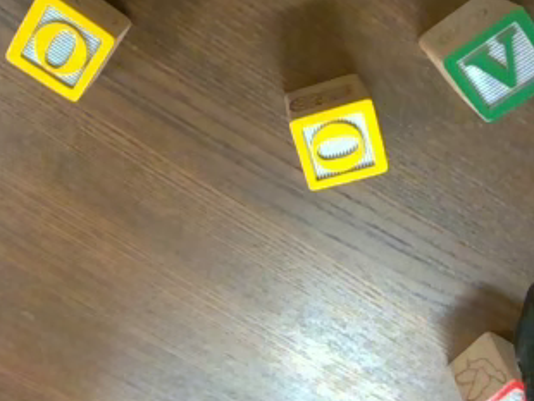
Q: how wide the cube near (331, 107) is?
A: Something like 1.2 inches.
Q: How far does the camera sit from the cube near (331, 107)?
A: Looks like 7.9 inches.
